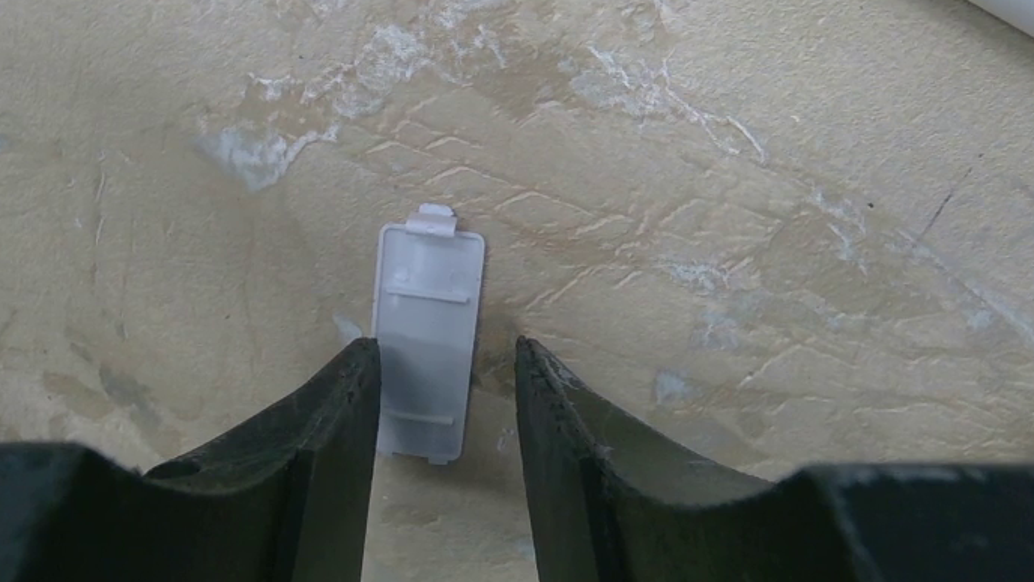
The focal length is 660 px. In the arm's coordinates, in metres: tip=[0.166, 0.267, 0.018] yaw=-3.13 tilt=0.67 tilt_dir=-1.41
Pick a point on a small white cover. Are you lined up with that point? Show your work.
Small white cover: pixel (427, 254)
Where the gripper would land, going straight down: (449, 351)
Error right in the image ≈ -0.005 m
Error up in the image ≈ 0.023 m
Image right, in the arm's axes = (cos(yaw), sin(yaw)) = (cos(-3.13), sin(-3.13)) = (-1.000, -0.012)
Image up, in the arm's axes = (-sin(yaw), cos(yaw)) = (0.012, -1.000)
Move = error right × image right + error up × image up = -0.005 × (-1.000, -0.012) + 0.023 × (0.012, -1.000) = (0.005, -0.023) m
New position = tip + move = (0.166, 0.267) + (0.005, -0.023) = (0.171, 0.244) m
Length of the move = √(0.005² + (-0.023)²) = 0.024 m
Lined up (within 0.02 m)? 0.024 ≥ 0.02, so no
